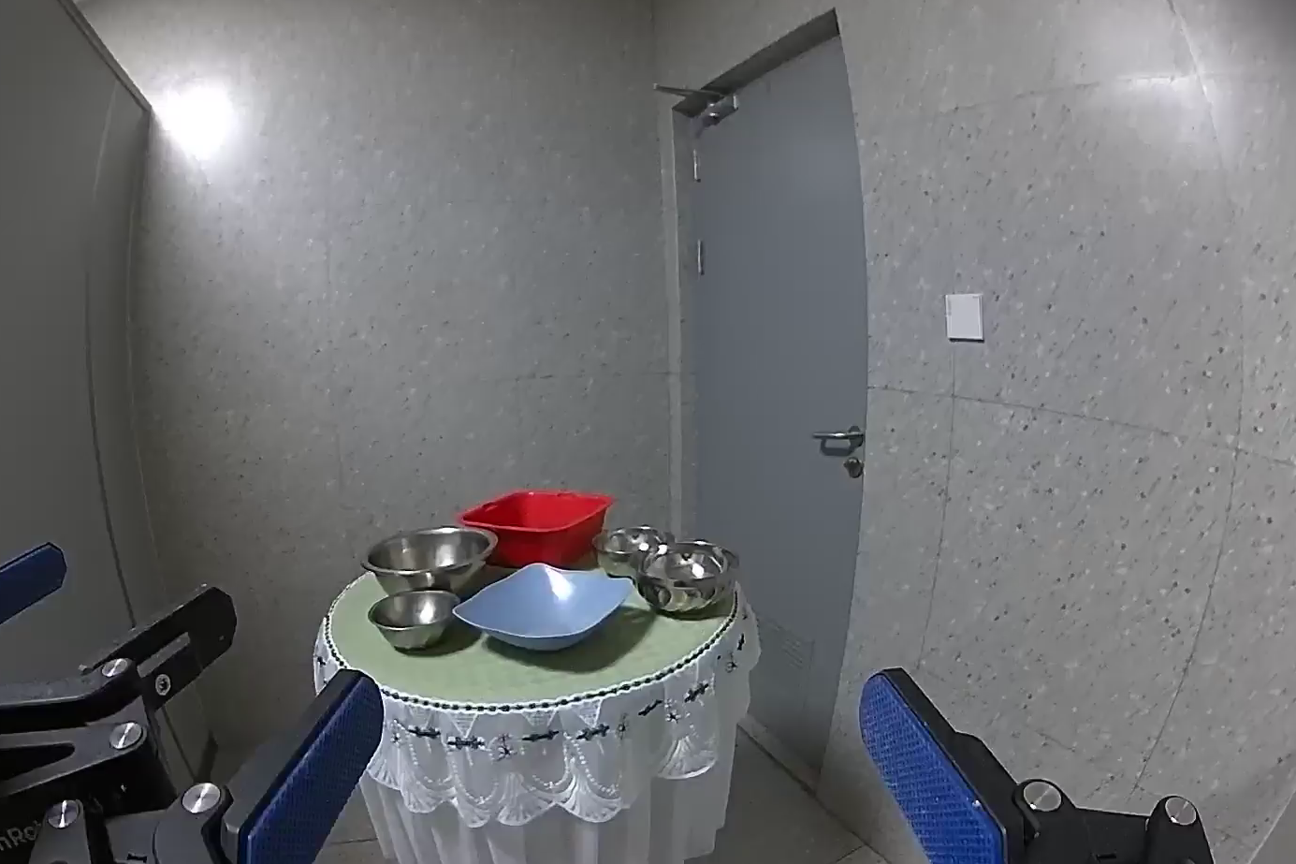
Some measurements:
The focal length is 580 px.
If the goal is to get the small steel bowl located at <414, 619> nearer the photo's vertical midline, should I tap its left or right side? Left
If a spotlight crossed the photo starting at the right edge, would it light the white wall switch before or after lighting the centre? Before
